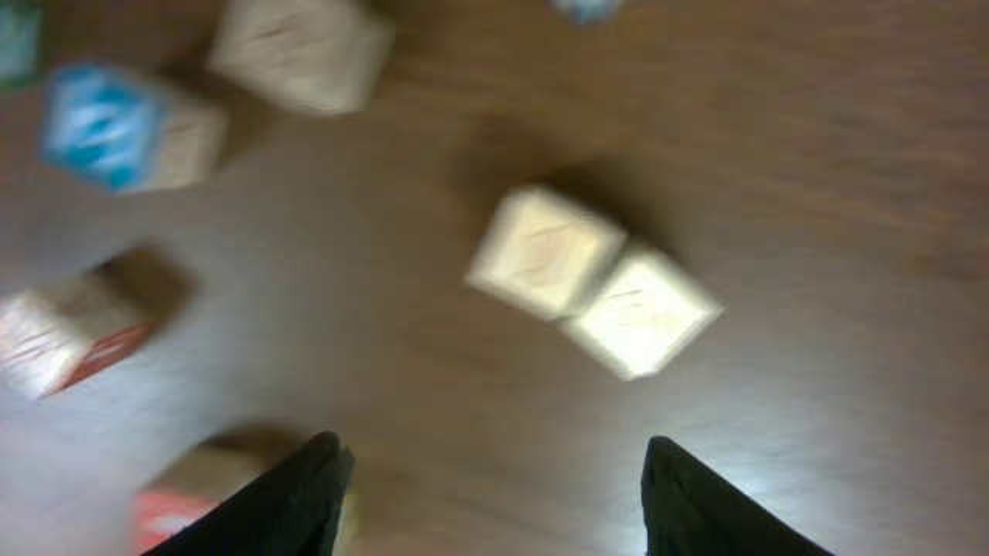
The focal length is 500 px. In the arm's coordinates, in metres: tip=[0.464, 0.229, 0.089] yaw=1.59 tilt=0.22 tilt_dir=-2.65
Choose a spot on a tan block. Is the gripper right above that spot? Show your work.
Tan block: pixel (550, 244)
Going straight down, the gripper lands at: (517, 310)
Gap right in the image ≈ 0.012 m
Gap up in the image ≈ 0.030 m
Image right, in the arm's axes = (cos(yaw), sin(yaw)) = (cos(1.59), sin(1.59)) = (-0.019, 1.000)
Image up, in the arm's axes = (-sin(yaw), cos(yaw)) = (-1.000, -0.019)
Move = gap right · image right + gap up · image up = 0.012 · (-0.019, 1.000) + 0.030 · (-1.000, -0.019) = (-0.030, 0.011) m
Goal = tip + move = (0.464, 0.229) + (-0.030, 0.011) = (0.434, 0.240) m
Length of the move = √((-0.030)² + 0.011²) = 0.032 m
Lined up (within 0.02 m)? 0.032 ≥ 0.02, so no
